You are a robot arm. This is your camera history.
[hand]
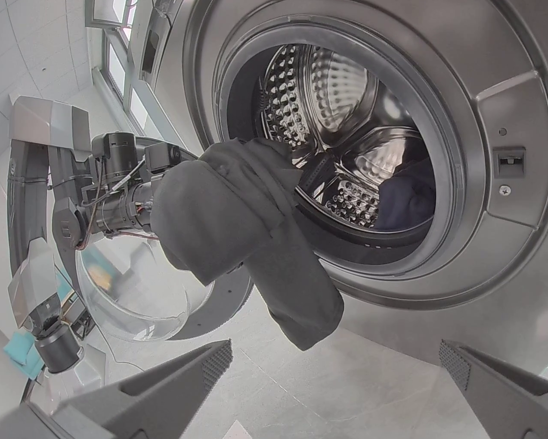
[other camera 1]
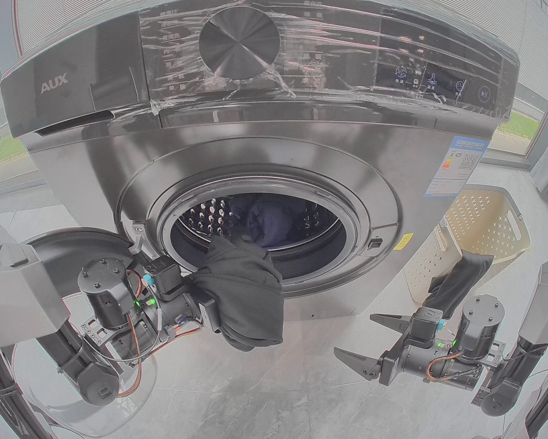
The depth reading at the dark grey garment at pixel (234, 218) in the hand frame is 192 millimeters.
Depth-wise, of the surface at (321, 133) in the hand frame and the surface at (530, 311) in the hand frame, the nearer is the surface at (530, 311) in the hand frame.
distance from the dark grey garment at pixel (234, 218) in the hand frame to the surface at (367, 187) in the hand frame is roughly 459 millimeters
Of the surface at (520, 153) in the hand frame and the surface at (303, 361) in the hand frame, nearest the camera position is the surface at (520, 153) in the hand frame.
